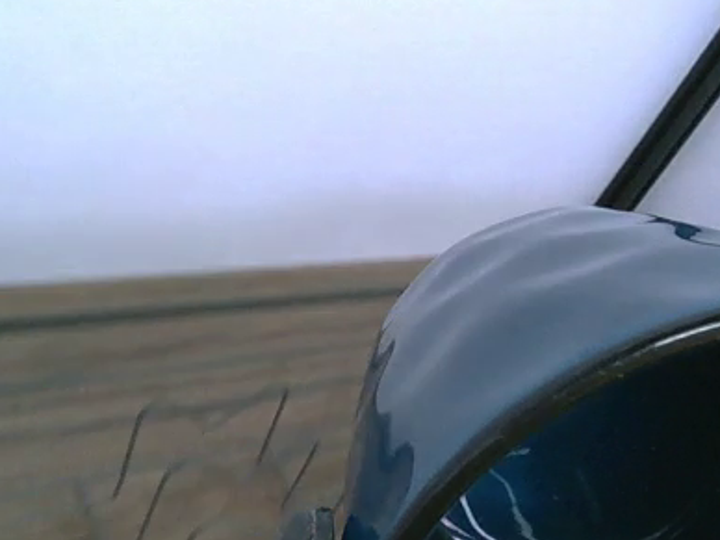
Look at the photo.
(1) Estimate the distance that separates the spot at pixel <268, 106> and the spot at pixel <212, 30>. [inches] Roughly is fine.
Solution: 3 inches
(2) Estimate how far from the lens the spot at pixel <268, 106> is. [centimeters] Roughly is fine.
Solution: 48 centimeters
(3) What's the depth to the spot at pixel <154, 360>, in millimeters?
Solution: 467 millimeters
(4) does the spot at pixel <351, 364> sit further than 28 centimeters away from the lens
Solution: yes
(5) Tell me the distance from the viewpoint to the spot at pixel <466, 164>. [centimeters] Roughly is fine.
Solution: 63 centimeters
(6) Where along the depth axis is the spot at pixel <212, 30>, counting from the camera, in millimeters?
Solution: 420 millimeters
